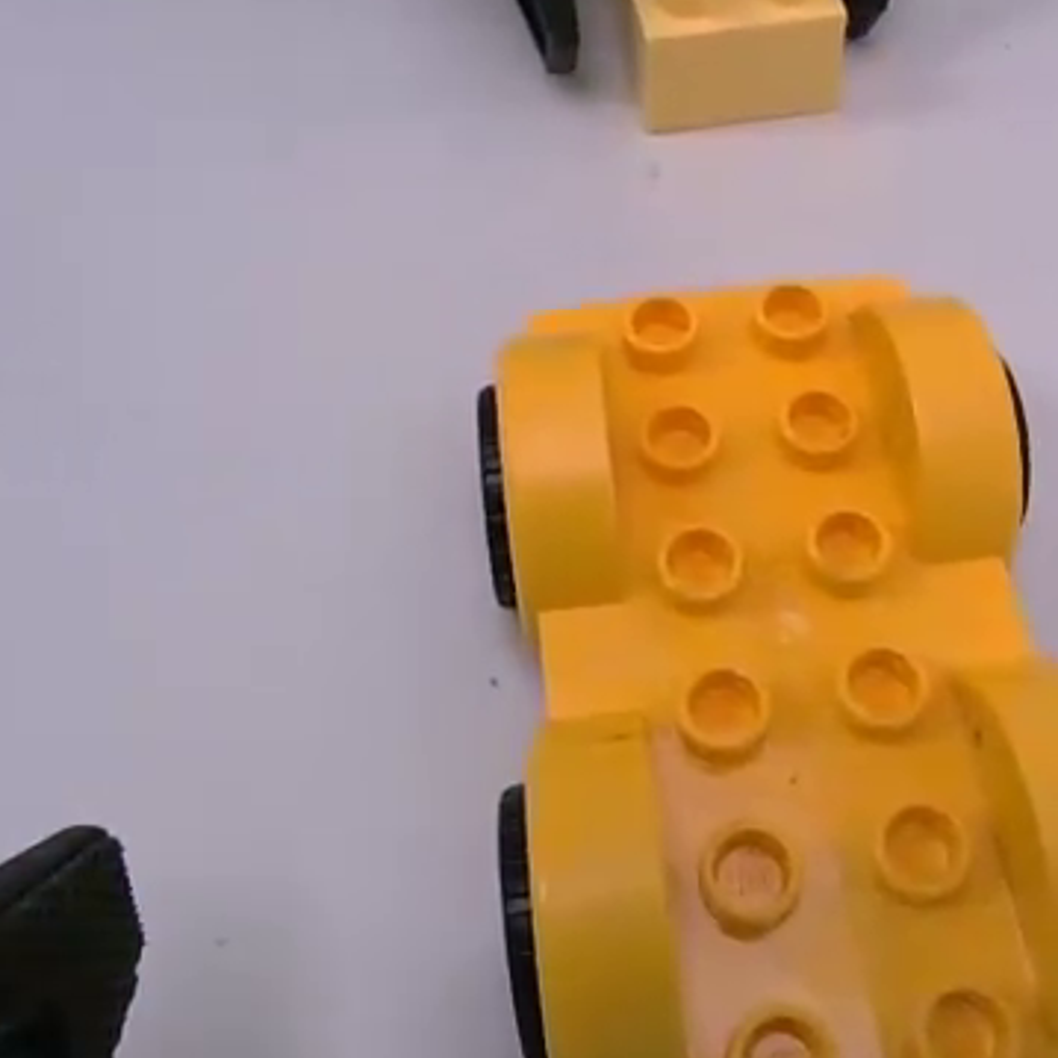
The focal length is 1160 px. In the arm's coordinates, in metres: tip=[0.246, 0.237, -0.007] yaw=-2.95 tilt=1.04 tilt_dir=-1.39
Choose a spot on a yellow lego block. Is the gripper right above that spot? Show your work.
Yellow lego block: at (738, 10)
Going straight down, the gripper lands at: (686, 903)
Error right in the image ~ 0.010 m
Error up in the image ~ 0.134 m
Image right, in the arm's axes = (cos(yaw), sin(yaw)) = (cos(-2.95), sin(-2.95)) = (-0.982, -0.190)
Image up, in the arm's axes = (-sin(yaw), cos(yaw)) = (0.190, -0.982)
Move = error right * image right + error up * image up = 0.010 * (-0.982, -0.190) + 0.134 * (0.190, -0.982) = (0.016, -0.133) m
New position = tip + move = (0.246, 0.237) + (0.016, -0.133) = (0.262, 0.104) m
Distance to move = sqrt(0.016**2 + (-0.133)**2) = 0.134 m
Lined up (within 0.02 m)? 0.134 >= 0.02, so no
